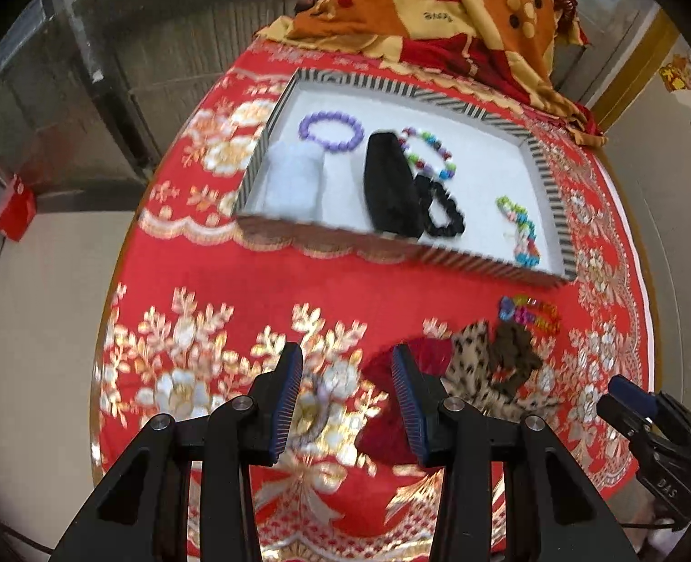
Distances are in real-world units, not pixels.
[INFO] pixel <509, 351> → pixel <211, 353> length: 244 mm
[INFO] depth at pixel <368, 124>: 286 mm
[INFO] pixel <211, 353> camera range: 191 mm
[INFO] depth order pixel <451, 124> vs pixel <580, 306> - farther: pixel <451, 124>
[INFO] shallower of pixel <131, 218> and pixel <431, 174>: pixel <431, 174>
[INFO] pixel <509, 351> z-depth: 207 mm
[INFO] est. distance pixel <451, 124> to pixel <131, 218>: 1414 mm
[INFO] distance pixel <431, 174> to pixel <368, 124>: 94 mm
